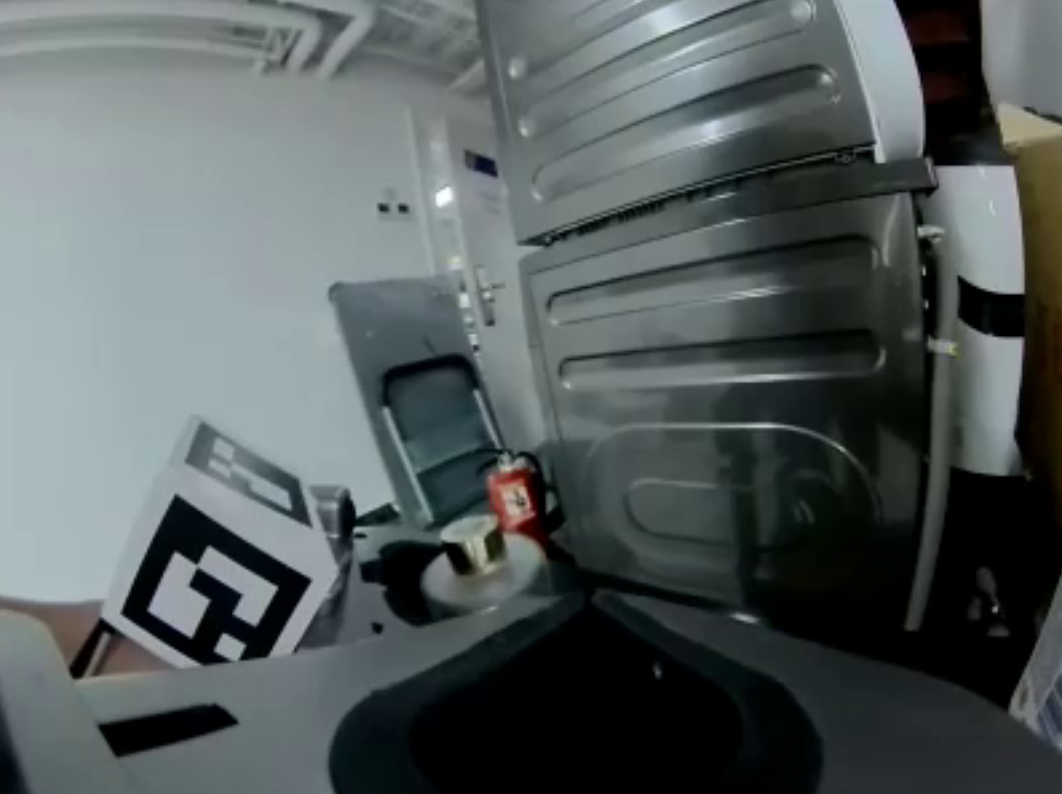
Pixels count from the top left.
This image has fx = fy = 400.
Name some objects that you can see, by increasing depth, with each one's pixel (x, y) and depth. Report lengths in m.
red fire extinguisher: [514, 482]; 0.933 m
white door: [472, 236]; 2.057 m

